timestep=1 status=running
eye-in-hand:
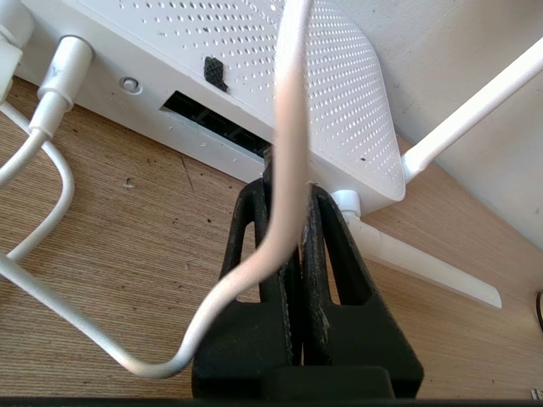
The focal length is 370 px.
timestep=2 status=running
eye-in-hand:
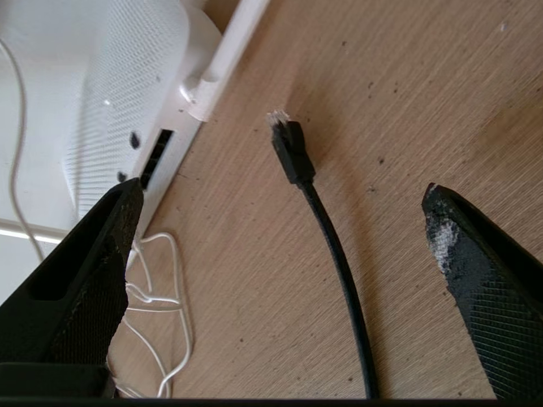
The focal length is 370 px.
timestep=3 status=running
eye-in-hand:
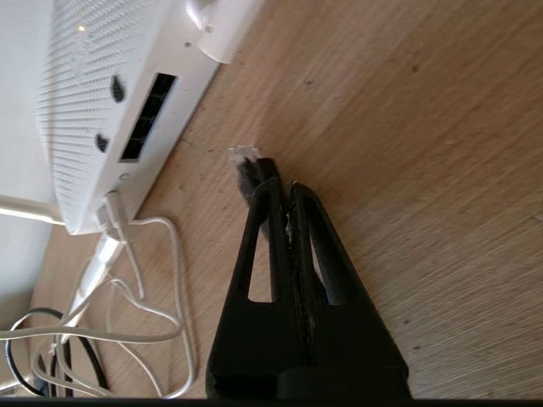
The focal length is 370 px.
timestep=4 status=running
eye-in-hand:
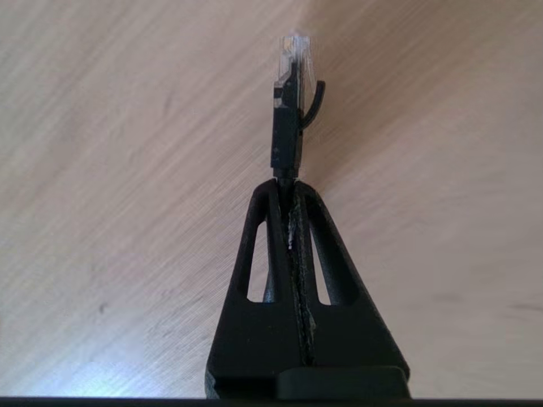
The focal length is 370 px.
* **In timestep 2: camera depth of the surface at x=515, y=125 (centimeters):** 11.7
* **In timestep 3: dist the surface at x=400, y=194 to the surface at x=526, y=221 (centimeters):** 3.0
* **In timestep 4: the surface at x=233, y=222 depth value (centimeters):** 14.7
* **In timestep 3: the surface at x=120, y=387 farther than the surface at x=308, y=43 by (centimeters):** 14.4
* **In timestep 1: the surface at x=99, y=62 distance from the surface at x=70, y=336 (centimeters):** 8.1
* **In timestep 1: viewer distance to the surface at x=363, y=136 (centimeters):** 18.5
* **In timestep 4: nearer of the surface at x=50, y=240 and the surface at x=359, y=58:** surface at x=359, y=58
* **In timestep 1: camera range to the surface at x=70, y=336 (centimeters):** 10.0
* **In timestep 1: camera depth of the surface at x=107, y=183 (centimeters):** 12.4
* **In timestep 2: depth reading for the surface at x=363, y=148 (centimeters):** 15.4
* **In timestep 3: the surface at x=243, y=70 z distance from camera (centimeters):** 14.5
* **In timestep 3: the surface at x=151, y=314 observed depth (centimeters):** 22.1
